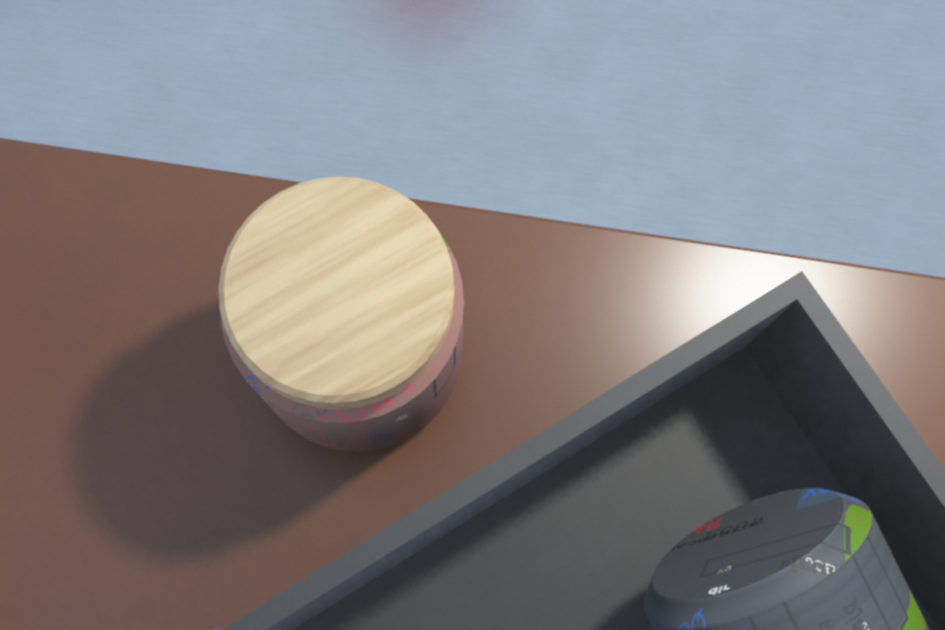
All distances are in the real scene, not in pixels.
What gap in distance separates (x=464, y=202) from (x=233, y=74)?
296mm

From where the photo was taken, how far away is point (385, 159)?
4.145 feet

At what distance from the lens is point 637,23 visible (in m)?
1.309

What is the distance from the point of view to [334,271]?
363mm

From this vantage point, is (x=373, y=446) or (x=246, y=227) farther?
(x=373, y=446)

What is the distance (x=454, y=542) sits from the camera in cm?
43.2

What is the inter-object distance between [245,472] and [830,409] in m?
0.217

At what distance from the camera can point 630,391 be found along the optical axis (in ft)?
1.228

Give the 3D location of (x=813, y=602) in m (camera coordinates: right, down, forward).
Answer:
(0.095, 0.081, 0.324)

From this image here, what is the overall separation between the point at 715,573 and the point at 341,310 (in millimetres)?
139

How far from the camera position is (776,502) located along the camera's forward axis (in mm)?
378

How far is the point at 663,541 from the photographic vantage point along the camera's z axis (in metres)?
0.434

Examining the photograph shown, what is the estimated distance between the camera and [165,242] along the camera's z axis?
46.3cm

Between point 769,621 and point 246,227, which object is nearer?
point 769,621

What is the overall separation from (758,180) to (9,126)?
821 mm

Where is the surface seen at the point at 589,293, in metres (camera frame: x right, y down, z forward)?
(0.046, -0.008, 0.460)

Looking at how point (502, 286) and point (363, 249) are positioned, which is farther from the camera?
point (502, 286)
